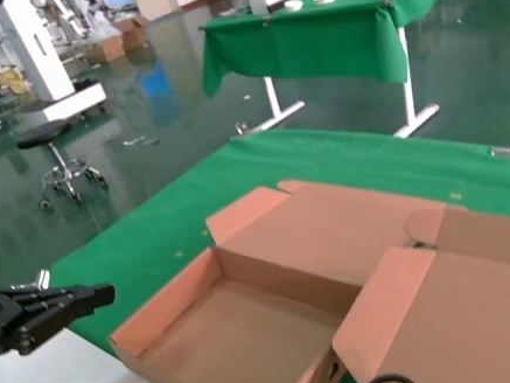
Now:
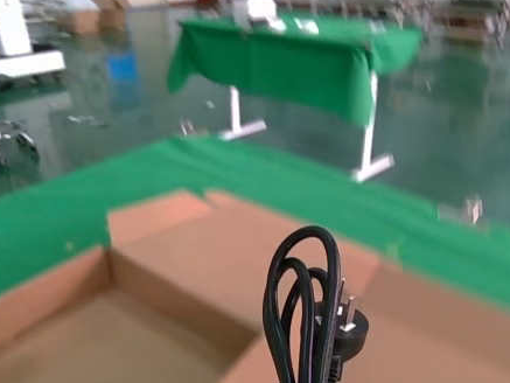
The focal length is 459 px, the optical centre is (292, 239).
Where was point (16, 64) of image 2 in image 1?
[66, 106]
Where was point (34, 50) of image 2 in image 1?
[76, 89]
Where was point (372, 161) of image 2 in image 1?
[417, 114]
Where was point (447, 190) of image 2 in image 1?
[500, 123]
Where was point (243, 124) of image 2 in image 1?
[283, 109]
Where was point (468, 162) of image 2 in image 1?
out of view
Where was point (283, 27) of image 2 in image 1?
[300, 5]
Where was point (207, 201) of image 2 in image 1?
[281, 189]
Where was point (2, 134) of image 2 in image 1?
[73, 173]
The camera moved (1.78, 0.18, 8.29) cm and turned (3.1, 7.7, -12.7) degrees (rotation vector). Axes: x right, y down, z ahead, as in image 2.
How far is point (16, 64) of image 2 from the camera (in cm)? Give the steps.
In image 1: (66, 106)
Lens distortion: small
With the camera's turn undone = (66, 106) rotated by (-3.1, -7.7, 12.7) degrees = (24, 68)
Shift in x = 24 - 16 = 8 px, too small to triangulate
Depth by eye ~ 380.9 cm
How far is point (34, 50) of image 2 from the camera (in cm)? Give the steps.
In image 1: (76, 89)
Lens distortion: small
With the camera's turn undone = (76, 89) rotated by (-3.1, -7.7, 12.7) degrees = (40, 54)
Shift in x = 40 - 34 = 6 px, too small to triangulate
Depth by eye ~ 402.5 cm
